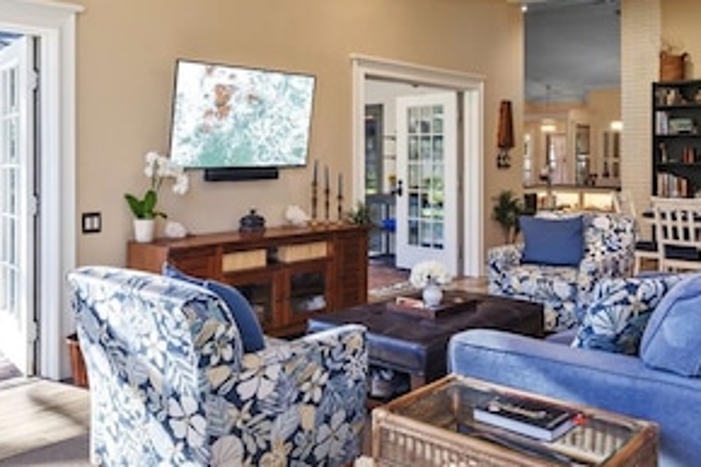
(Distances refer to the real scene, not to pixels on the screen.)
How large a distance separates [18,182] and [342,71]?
2760 mm

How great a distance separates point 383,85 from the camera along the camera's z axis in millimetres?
9792

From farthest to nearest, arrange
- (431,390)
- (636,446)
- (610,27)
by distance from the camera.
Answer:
(610,27), (431,390), (636,446)

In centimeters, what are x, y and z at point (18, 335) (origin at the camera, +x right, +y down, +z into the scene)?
(-202, 60, 451)

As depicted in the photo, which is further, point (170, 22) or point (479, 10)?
point (479, 10)

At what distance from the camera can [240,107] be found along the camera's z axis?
204 inches

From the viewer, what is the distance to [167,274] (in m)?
2.65

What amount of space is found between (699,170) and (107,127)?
6760mm

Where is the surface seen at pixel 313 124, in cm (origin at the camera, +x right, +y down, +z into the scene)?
(-30, -90, 586)

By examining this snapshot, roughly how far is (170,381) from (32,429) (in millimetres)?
1657

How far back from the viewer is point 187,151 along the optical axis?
488cm

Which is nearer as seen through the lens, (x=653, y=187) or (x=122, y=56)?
(x=122, y=56)

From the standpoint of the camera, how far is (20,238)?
14.4 ft

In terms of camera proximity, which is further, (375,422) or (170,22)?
(170,22)

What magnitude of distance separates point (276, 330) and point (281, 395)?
2.58m

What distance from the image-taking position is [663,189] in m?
8.28

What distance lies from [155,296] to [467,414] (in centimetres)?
104

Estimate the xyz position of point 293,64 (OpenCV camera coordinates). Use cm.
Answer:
(-45, -134, 564)

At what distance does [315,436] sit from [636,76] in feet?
23.8

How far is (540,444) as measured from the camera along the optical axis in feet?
6.81

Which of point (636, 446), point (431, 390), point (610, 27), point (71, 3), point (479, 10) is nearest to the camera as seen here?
point (636, 446)

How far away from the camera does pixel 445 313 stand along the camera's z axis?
12.9ft

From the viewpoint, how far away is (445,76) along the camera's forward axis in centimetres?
719
